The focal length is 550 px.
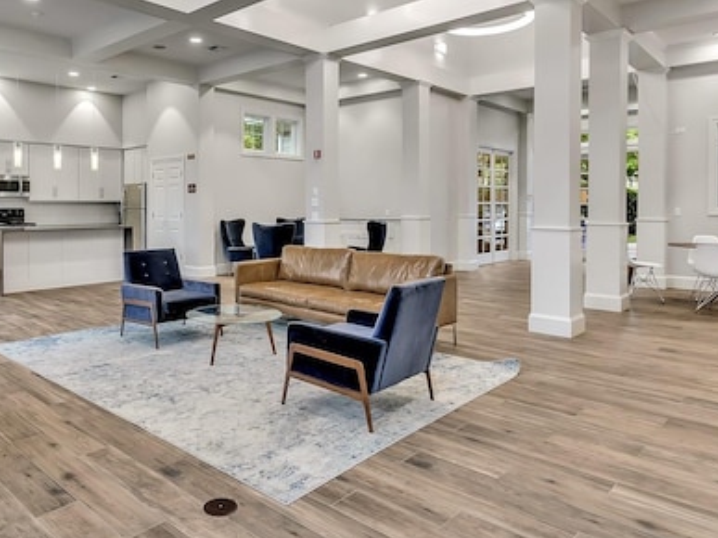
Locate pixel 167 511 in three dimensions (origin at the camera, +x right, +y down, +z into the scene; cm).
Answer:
(-79, 99, 223)

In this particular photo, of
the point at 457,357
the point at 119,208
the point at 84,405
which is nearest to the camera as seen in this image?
the point at 84,405

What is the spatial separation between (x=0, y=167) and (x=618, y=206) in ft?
31.2

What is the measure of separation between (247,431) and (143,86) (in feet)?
28.3

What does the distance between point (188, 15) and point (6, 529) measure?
5222 millimetres

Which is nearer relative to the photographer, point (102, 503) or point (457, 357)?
point (102, 503)

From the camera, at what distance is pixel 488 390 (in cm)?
397

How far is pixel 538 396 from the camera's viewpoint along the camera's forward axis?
3.93 meters

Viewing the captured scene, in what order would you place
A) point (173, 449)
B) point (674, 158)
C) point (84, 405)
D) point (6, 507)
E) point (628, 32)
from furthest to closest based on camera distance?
1. point (674, 158)
2. point (628, 32)
3. point (84, 405)
4. point (173, 449)
5. point (6, 507)

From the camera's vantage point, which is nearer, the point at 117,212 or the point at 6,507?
the point at 6,507

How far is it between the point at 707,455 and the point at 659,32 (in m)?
6.60

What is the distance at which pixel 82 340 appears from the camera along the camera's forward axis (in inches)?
189

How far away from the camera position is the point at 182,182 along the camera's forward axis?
30.4 ft

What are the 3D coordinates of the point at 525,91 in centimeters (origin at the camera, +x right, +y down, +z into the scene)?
(309, -341, 1101)

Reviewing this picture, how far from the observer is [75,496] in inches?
89.5

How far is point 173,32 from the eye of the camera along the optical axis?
20.2ft

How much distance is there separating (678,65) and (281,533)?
894 centimetres

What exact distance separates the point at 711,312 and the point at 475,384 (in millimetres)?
4431

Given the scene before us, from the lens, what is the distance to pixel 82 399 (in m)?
3.38

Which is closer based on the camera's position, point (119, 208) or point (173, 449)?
point (173, 449)

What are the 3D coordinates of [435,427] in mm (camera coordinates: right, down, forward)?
(398, 884, 3289)

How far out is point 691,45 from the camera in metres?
8.39

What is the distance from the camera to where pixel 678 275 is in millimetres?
8998
